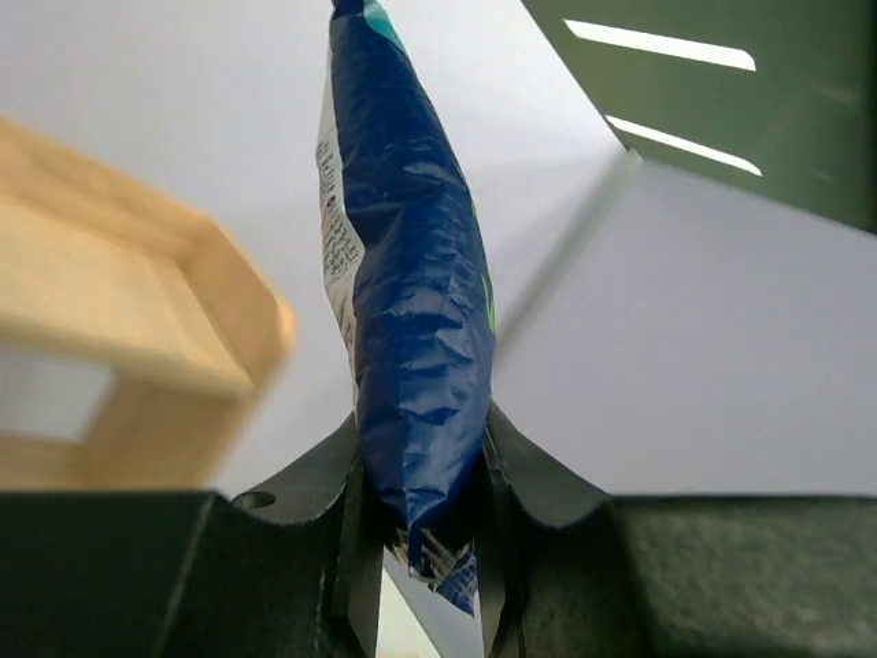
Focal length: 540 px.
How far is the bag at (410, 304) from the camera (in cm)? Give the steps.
Real size ≈ 3.1 cm
Edge pixels: (337, 319), (491, 289)
Size in the image = √((491 - 337)² + (319 - 289)²) = 157 px
Depth = focal length × real size / size in the image = 540 × 3.1 / 157 = 10.7 cm
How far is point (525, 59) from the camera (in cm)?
79.9
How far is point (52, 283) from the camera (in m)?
0.311
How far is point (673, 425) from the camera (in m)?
0.843
